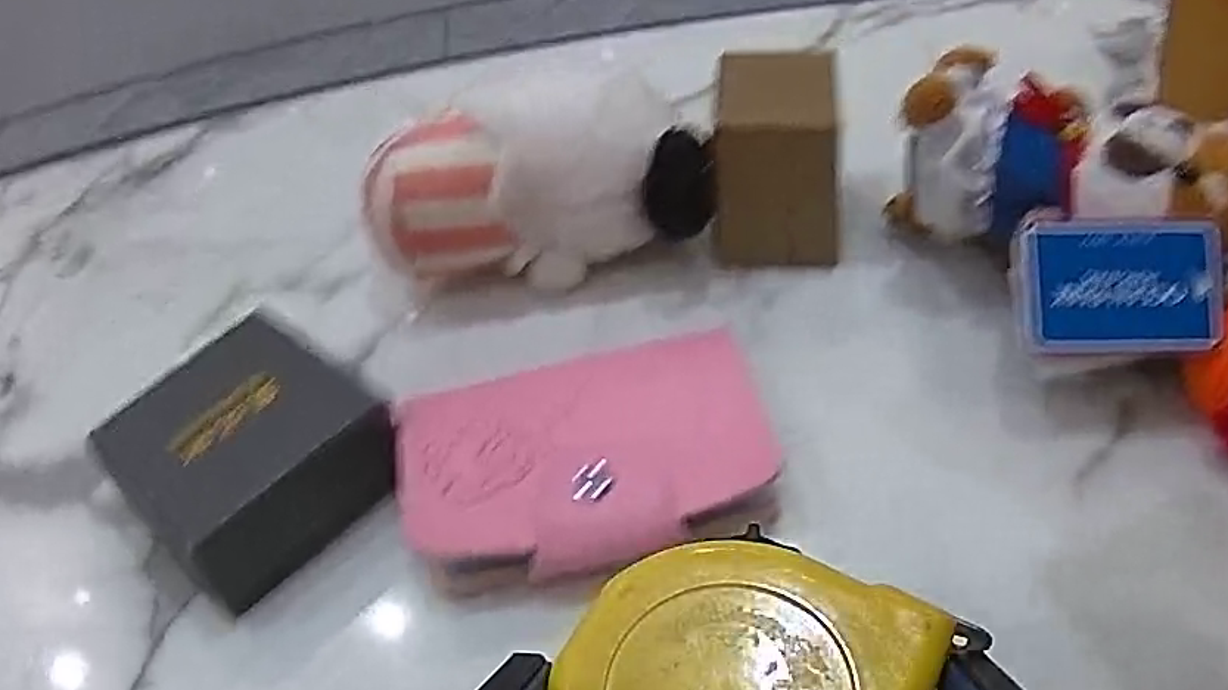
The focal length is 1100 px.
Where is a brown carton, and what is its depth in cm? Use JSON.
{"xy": [779, 154], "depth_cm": 35.0}
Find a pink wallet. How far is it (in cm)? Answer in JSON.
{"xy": [587, 453], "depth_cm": 29.1}
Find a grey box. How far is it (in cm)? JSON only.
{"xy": [248, 434], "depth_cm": 28.4}
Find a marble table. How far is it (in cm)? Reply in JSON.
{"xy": [16, 254], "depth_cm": 42.6}
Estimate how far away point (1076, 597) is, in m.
0.275
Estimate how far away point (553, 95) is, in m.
0.344
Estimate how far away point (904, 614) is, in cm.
13.6
